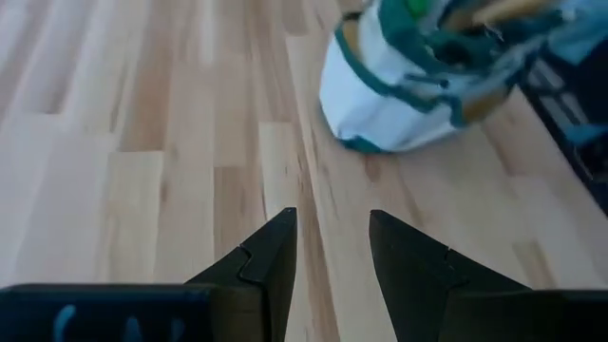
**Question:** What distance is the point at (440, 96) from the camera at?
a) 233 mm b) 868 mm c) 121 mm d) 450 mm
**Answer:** a) 233 mm

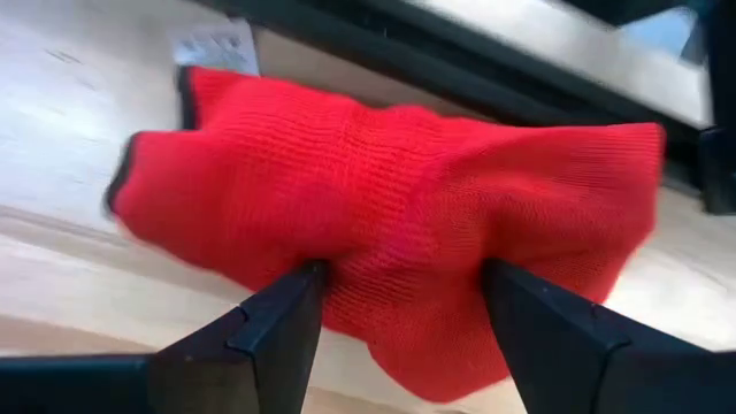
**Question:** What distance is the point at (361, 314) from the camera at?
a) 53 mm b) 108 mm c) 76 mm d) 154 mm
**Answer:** b) 108 mm

